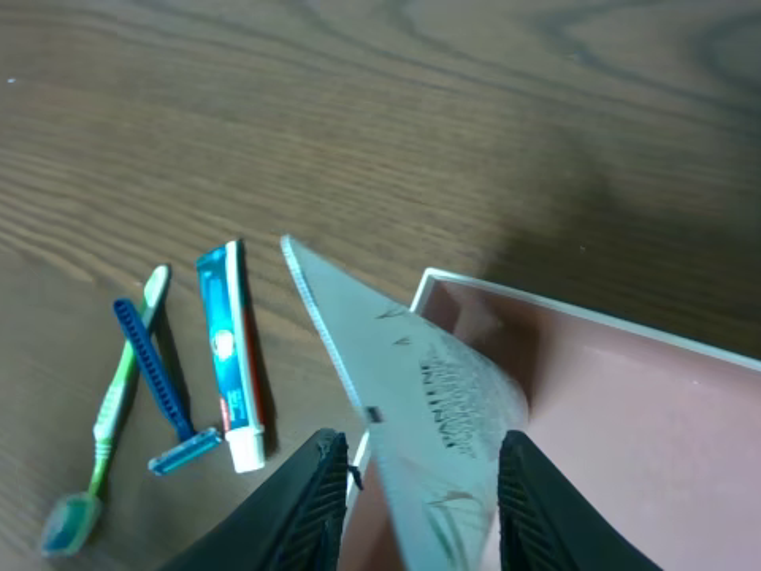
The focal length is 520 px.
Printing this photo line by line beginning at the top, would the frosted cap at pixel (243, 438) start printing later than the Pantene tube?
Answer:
yes
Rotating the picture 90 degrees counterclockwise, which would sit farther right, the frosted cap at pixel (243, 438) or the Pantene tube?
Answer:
the frosted cap
